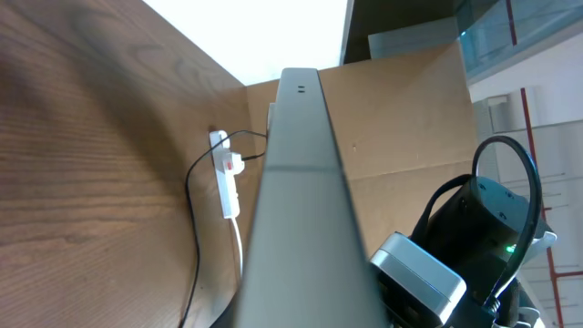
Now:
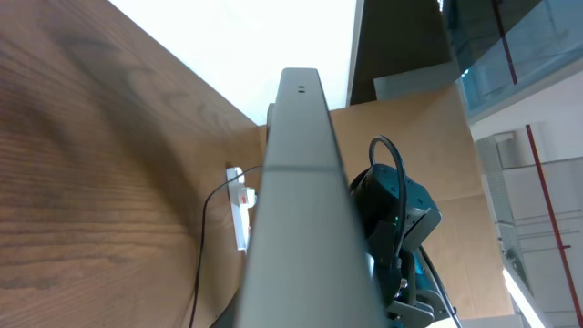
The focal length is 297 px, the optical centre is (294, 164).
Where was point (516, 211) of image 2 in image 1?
[504, 175]
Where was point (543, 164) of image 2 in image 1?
[534, 128]
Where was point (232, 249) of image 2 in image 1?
[219, 217]
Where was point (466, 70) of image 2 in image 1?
[469, 28]
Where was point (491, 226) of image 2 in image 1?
hidden
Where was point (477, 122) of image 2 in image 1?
[474, 85]
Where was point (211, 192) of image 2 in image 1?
[196, 160]
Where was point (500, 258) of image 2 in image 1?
hidden
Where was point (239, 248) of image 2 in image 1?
[225, 216]
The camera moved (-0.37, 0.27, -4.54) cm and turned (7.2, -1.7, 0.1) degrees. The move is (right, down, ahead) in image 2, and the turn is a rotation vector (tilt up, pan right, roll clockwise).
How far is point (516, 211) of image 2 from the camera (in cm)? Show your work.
Same point in image 1: (504, 175)
Lens distortion: small
With the camera's turn undone = (504, 175) rotated by (-7.2, 1.7, -0.1) degrees = (520, 213)
Parallax in x = 520 - 516 = 4 px, too small to triangulate
Depth ≈ 289.8 cm
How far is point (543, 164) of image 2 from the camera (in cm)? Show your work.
Same point in image 1: (534, 128)
Lens distortion: small
With the camera's turn undone = (534, 128) rotated by (-7.2, 1.7, -0.1) degrees = (547, 165)
Parallax in x = 547 - 543 = 4 px, too small to triangulate
Depth ≈ 282.7 cm
